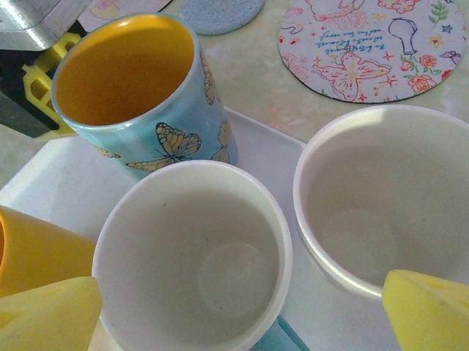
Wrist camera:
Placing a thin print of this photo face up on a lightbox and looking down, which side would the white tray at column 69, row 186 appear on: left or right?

left

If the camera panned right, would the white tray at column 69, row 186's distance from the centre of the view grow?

yes

